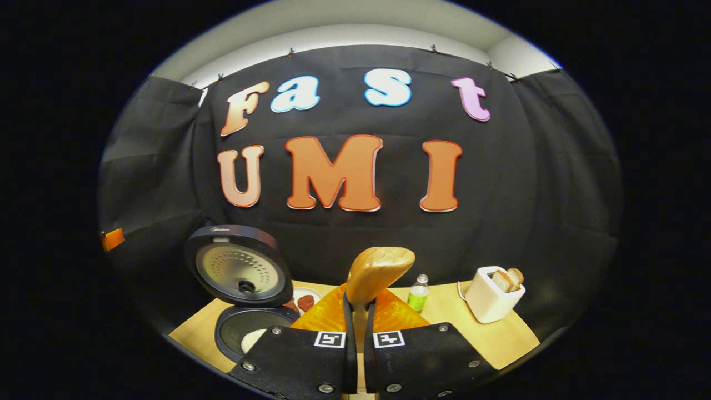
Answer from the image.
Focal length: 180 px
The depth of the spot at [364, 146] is 59.8 cm.
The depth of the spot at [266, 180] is 66.2 cm.
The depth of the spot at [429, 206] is 62.9 cm.
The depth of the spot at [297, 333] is 6.1 cm.
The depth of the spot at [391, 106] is 56.8 cm.
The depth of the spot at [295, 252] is 72.2 cm.
